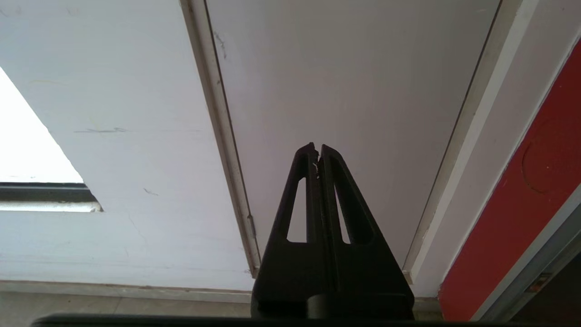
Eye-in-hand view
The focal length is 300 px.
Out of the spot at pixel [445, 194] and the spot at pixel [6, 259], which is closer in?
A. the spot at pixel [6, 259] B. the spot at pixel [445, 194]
B.

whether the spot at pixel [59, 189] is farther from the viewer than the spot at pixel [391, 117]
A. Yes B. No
A.

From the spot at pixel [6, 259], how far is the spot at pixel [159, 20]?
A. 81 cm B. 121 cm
B.

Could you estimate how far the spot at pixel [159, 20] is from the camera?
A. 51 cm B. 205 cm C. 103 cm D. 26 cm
A.

